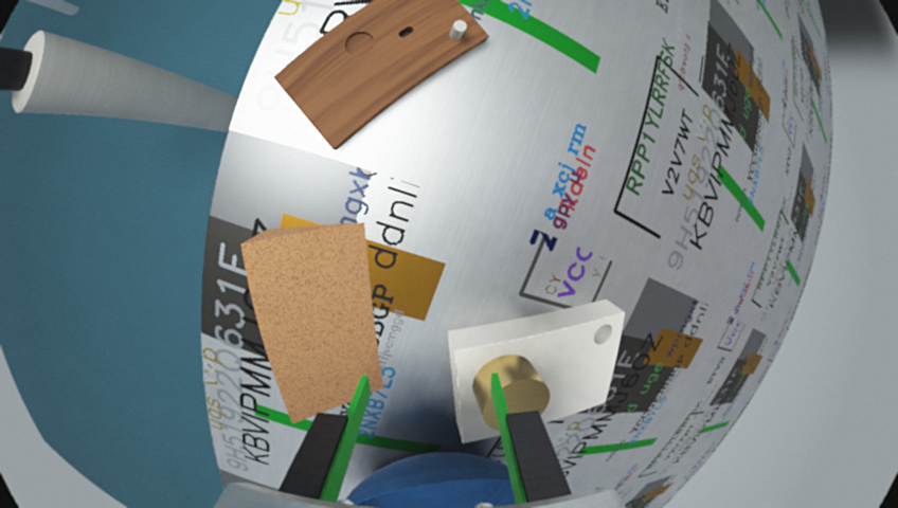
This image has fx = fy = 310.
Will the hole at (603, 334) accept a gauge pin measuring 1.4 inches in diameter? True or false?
False

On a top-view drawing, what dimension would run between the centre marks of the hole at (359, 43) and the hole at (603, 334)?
Roughly 9.8 inches

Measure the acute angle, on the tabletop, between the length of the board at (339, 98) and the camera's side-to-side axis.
Roughly 38 degrees

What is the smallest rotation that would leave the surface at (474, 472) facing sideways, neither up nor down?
Roughly 10 degrees

